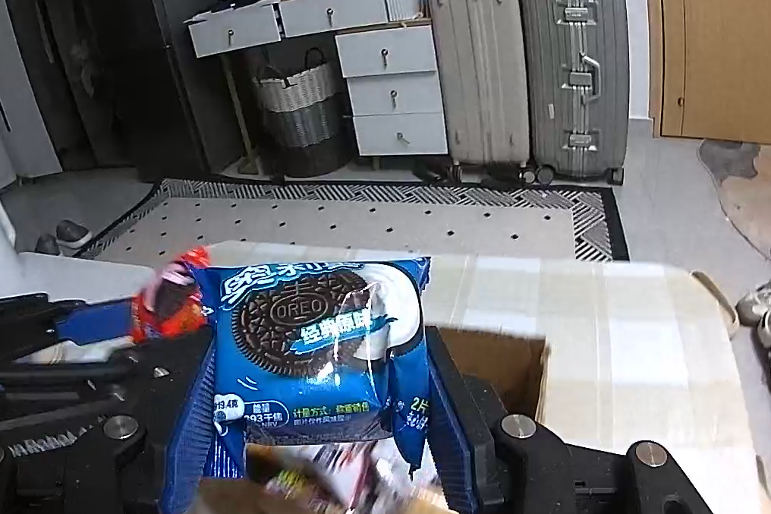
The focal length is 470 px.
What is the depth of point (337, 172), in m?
1.949
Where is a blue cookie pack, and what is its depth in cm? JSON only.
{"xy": [319, 347], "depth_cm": 10.5}
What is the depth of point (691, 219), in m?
1.142
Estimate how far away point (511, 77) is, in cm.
140.8
